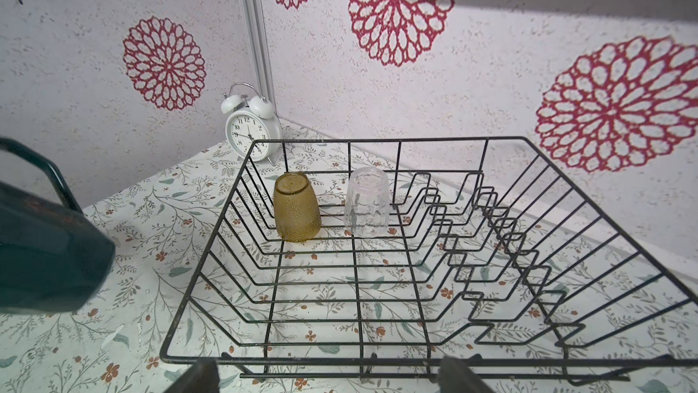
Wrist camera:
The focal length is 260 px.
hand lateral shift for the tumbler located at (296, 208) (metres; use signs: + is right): -0.049
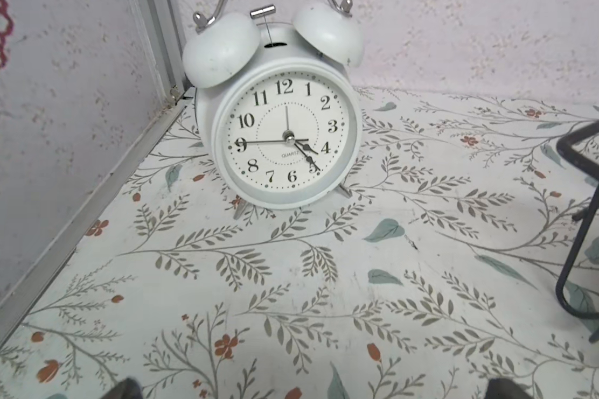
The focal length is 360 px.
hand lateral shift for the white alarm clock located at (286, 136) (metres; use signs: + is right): -0.025
